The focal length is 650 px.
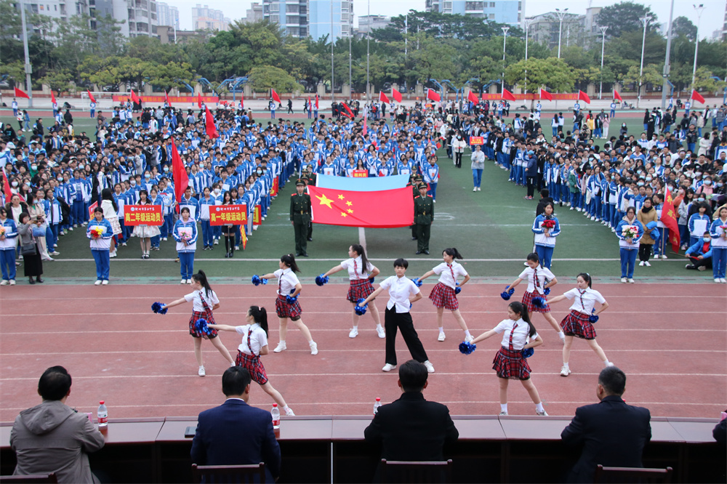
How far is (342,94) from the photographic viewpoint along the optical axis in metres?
69.8

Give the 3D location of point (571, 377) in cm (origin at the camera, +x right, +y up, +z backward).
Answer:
(296, -193, -920)

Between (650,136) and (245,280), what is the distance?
90.1ft

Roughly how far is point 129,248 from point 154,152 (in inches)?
293

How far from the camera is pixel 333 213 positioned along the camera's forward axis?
52.2ft

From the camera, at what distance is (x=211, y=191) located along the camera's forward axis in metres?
16.4

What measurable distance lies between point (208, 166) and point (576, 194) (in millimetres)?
11601

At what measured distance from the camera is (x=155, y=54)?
203 feet

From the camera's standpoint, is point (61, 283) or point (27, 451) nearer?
point (27, 451)

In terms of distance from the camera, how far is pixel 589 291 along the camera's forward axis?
351 inches

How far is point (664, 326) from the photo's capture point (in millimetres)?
11180

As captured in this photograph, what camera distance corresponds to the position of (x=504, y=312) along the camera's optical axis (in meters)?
11.9

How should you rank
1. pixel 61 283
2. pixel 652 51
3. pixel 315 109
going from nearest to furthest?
pixel 61 283, pixel 315 109, pixel 652 51

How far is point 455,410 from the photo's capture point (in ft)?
26.8

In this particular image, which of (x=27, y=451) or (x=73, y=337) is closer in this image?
(x=27, y=451)

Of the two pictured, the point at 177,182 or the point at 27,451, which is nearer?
the point at 27,451

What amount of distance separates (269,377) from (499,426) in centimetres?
485

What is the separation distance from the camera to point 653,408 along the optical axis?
8.30 meters

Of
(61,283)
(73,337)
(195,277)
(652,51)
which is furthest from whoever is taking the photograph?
(652,51)

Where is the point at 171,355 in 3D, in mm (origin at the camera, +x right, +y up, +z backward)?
(-2957, -1756, -9992)

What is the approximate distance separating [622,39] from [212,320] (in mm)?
76614

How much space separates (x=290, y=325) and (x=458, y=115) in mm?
30137

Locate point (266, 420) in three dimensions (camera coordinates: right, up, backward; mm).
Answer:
(-678, -1246, -4520)
